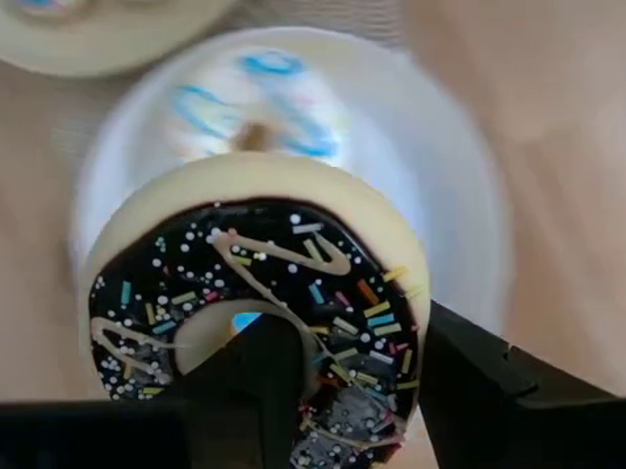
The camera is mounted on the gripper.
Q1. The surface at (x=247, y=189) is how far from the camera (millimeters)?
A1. 75 millimeters

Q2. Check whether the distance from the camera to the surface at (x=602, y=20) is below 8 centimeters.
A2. no

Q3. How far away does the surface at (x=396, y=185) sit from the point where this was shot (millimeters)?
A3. 203 millimeters

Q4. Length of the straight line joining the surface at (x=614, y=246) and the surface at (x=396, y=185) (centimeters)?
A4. 10.3 centimeters

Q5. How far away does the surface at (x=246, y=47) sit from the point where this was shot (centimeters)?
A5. 18.2 centimeters

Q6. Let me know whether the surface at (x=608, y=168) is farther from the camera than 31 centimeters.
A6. no

